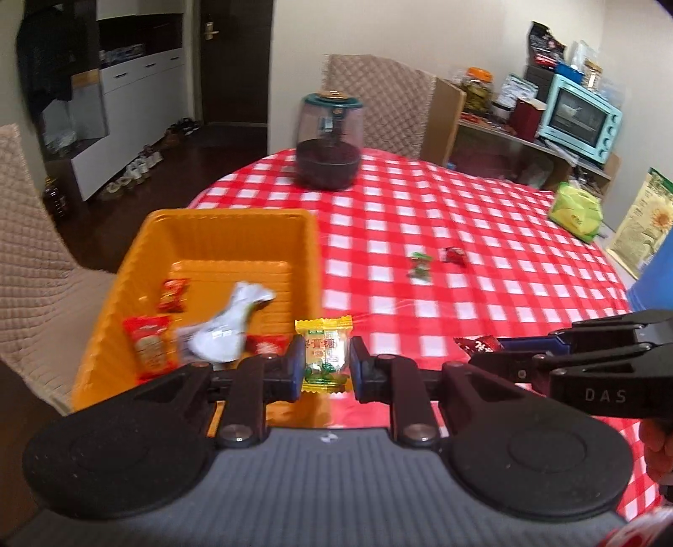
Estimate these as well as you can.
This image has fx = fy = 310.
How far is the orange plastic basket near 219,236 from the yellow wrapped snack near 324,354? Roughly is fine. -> ~29cm
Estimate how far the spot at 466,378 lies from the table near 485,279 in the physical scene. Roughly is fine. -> ~39cm
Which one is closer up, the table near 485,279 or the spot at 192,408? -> the spot at 192,408
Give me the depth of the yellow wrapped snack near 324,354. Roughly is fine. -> ~15cm
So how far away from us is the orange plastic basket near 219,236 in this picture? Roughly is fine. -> ~39cm
